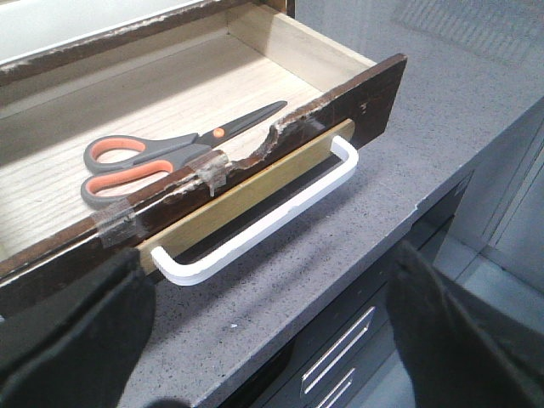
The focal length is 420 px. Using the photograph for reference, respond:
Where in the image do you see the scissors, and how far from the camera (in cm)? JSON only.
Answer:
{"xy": [162, 157], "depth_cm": 33.0}

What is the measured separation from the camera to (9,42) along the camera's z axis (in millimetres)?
275

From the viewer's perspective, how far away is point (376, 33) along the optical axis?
748 mm

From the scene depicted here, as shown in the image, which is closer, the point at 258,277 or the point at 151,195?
the point at 151,195

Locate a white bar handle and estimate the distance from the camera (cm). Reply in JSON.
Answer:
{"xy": [264, 225], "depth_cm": 25.7}

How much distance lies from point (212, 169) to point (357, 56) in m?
0.194

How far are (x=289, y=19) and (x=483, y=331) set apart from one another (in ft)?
1.260

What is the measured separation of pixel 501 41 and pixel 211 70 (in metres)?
0.548

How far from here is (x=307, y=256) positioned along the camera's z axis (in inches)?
16.38

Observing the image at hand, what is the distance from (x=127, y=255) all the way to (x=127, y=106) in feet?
1.056

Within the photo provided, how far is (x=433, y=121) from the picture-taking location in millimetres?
565

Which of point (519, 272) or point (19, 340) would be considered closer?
point (19, 340)

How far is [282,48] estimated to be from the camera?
42.3cm

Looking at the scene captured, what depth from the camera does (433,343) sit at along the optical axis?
8.8cm

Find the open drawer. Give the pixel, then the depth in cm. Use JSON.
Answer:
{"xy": [374, 94], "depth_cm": 31.9}

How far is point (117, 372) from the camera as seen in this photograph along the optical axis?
0.090 metres

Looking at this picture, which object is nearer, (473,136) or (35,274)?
(35,274)

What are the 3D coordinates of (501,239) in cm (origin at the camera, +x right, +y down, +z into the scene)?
(59.3, 14.1, 109.1)

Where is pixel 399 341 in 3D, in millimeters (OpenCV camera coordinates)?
(31, 39, 104)

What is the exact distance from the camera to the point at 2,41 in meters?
0.272
